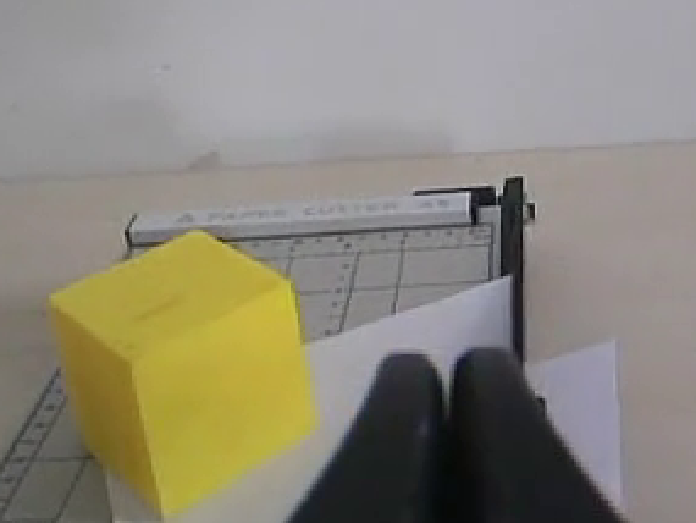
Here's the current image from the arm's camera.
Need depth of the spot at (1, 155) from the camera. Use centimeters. 75.6
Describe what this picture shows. A yellow cube and white paper rest on a paper cutter on a light wooden surface, with dark gripper fingers in the foreground.
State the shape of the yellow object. It is a cube.
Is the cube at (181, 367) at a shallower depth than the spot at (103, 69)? yep
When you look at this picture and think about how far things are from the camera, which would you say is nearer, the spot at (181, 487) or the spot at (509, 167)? spot at (181, 487)
